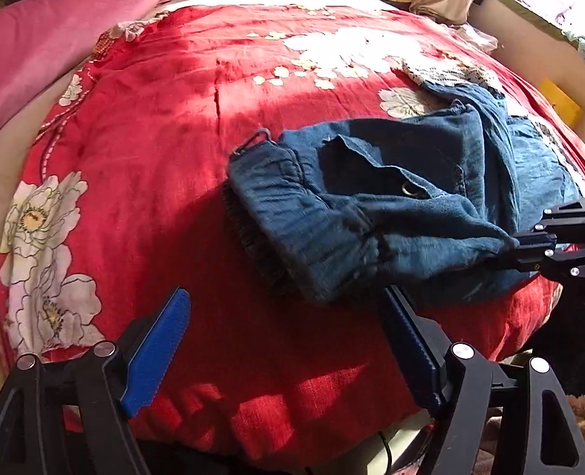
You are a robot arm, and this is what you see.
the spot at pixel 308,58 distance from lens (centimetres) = 35.2
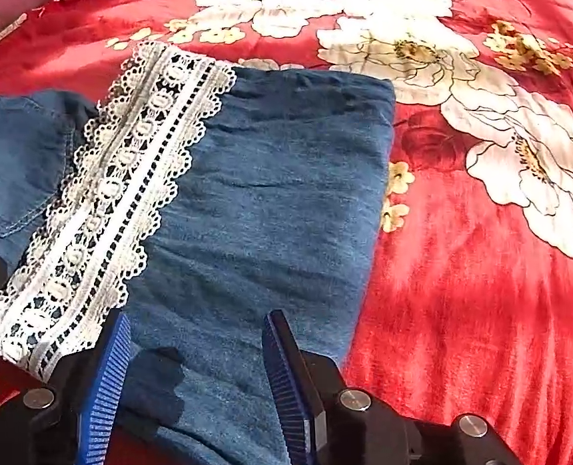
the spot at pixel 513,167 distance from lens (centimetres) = 22.5
